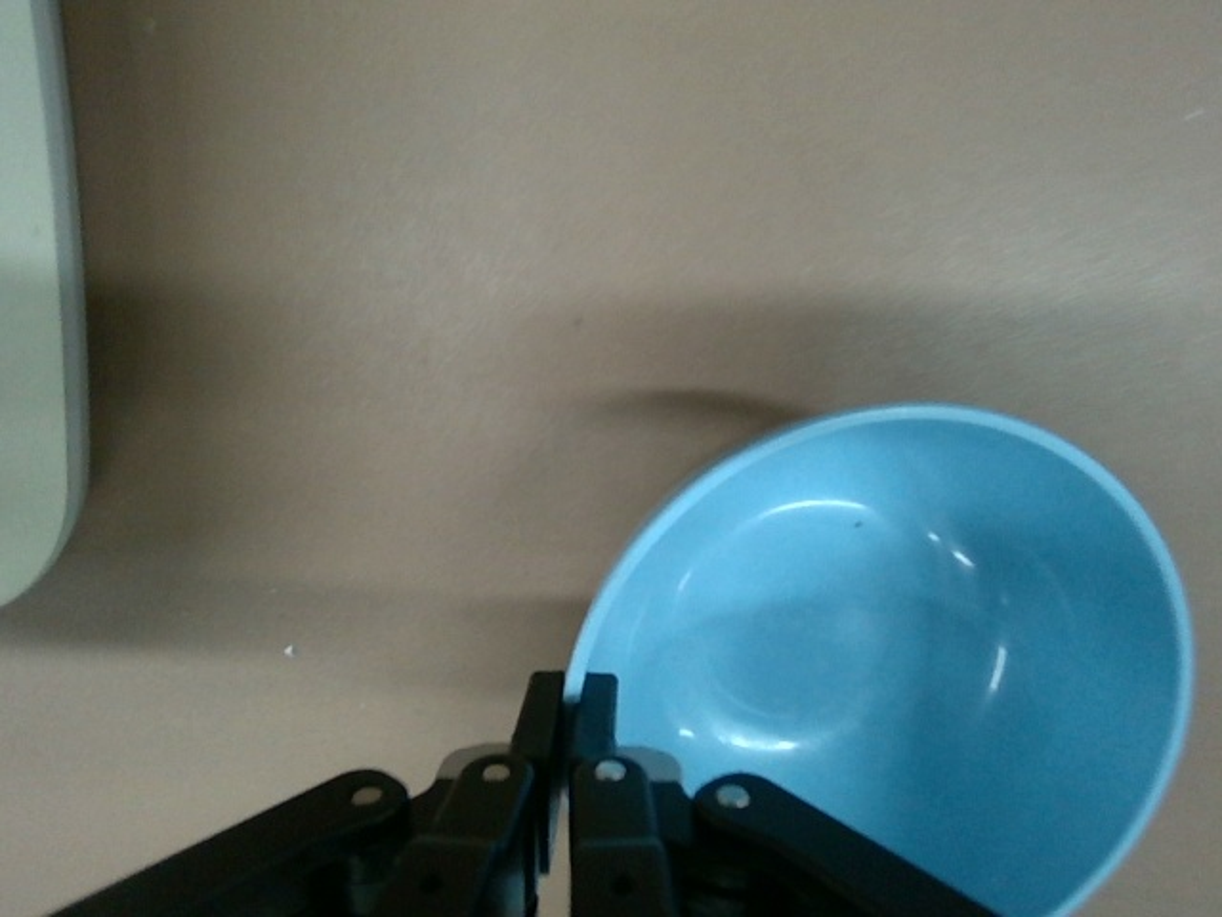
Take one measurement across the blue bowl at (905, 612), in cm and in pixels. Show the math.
Actual size ~ 11.6 cm
Edge pixels: (648, 524), (1183, 735)
Size in the image = sqrt((1183 - 648)**2 + (735 - 524)**2) = 575 px
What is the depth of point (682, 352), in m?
0.189
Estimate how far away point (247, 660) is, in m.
0.205
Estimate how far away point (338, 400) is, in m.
0.191
